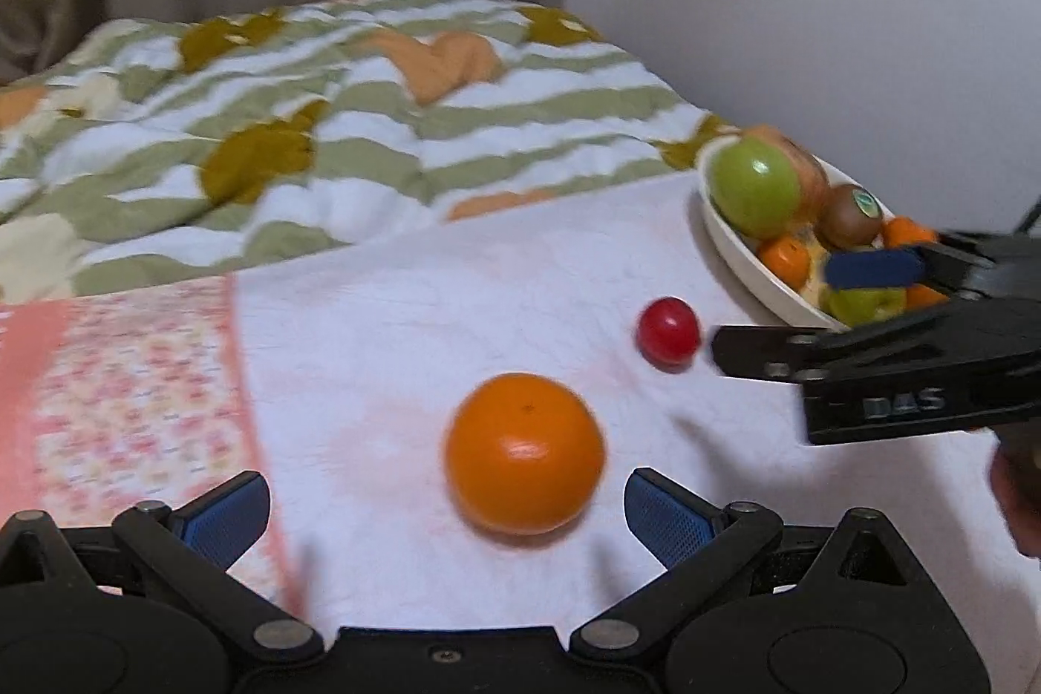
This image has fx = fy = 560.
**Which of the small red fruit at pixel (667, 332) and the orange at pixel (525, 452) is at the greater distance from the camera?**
The small red fruit is farther.

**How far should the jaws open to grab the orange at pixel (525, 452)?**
That'd be about 5.7 centimeters.

